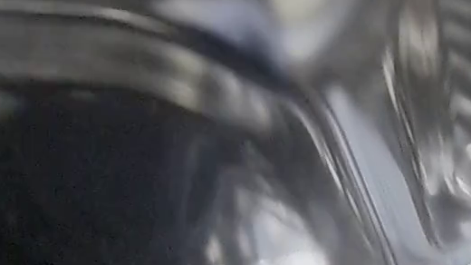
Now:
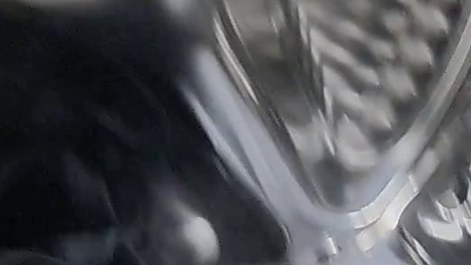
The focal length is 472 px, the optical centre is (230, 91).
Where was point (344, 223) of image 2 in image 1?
[452, 259]
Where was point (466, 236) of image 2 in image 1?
out of view
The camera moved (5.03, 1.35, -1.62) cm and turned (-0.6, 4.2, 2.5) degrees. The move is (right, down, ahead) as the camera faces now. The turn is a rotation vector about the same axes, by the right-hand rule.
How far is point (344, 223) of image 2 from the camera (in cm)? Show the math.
Same point in image 1: (452, 259)
Lens distortion: too large to triangulate
Estimated depth ~ 30.6 cm
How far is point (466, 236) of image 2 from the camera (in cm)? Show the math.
Same point in image 1: out of view, so can't triangulate
Estimated depth ~ 27.2 cm
